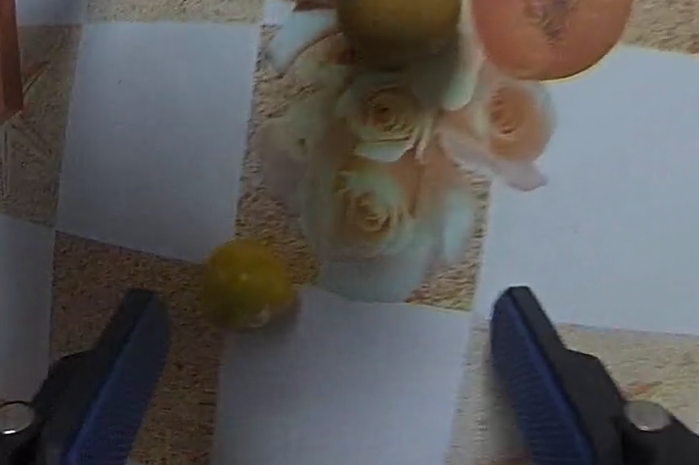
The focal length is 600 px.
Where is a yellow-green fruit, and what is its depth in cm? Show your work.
Location: (398, 5)
Edge pixels: (337, 9), (459, 9)
Size in the image = 459 - 337 = 122 px
Physical size ~ 2.7 cm
Distance from the camera = focal length * physical size / size in the image = 600 * 2.7 / 122 = 13.3 cm
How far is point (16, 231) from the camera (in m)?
0.18
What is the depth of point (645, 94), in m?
0.12
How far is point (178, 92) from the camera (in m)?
0.16
